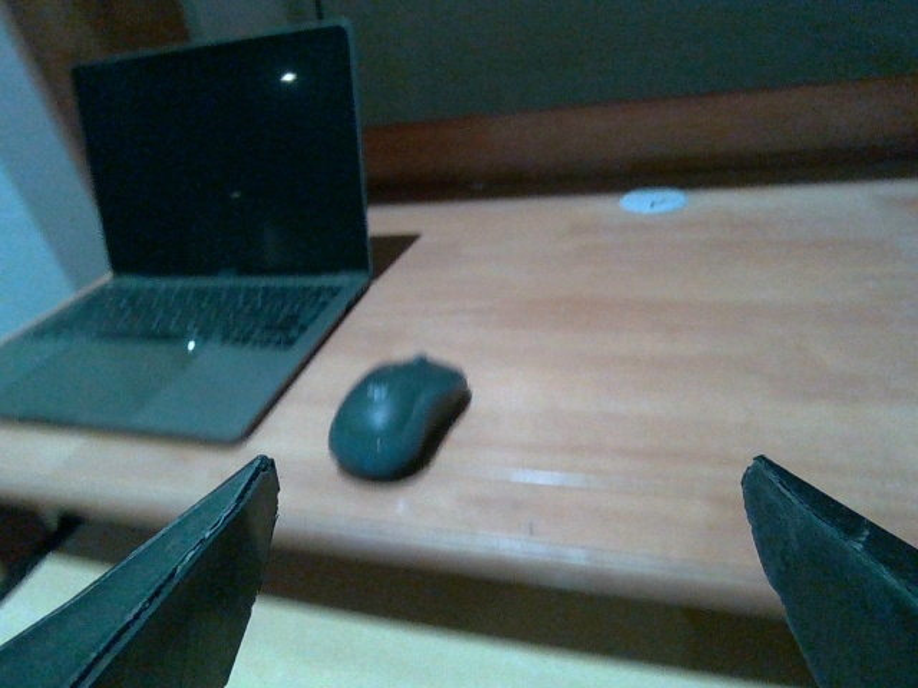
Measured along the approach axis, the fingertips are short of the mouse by 16 cm.
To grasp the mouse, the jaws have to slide left.
